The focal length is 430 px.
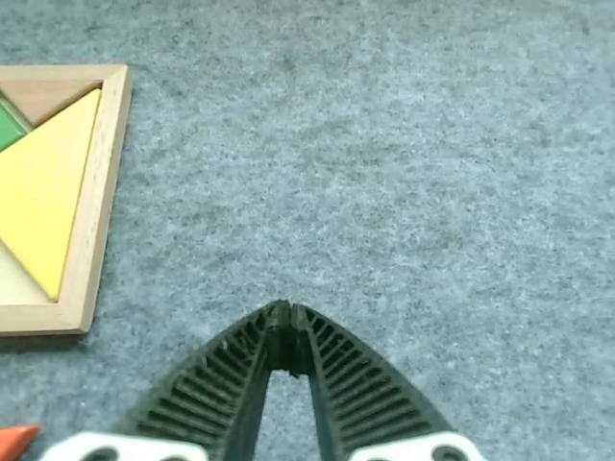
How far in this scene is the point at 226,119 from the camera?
0.651 feet

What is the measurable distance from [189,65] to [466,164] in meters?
0.14

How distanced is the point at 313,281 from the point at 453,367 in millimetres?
59

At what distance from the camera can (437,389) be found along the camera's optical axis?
154 millimetres

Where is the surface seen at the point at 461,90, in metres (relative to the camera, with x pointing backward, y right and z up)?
(-0.208, 0.069, 0.067)

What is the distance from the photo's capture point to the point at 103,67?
7.77 inches

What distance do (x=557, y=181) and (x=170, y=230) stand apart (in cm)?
16.5

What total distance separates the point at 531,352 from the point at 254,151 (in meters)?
0.14

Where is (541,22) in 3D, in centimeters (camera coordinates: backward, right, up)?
(-22.8, 11.7, 11.0)

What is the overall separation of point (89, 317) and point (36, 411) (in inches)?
1.37

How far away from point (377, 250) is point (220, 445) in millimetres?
110

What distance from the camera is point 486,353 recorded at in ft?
0.52

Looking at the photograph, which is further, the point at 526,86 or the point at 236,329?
the point at 526,86

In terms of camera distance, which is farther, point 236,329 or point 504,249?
point 504,249

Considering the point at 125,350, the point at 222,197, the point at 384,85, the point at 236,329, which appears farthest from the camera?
the point at 384,85

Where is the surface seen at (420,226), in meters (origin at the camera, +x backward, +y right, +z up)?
(-0.179, 0.042, 0.002)

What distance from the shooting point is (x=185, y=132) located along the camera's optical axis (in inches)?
7.68

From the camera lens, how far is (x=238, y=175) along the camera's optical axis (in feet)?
0.61

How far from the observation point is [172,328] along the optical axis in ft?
0.52

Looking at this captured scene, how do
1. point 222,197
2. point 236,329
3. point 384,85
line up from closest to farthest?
point 236,329, point 222,197, point 384,85

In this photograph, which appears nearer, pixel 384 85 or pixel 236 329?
pixel 236 329

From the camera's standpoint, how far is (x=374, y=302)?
0.544 feet

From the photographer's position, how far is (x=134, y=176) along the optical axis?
0.18 m
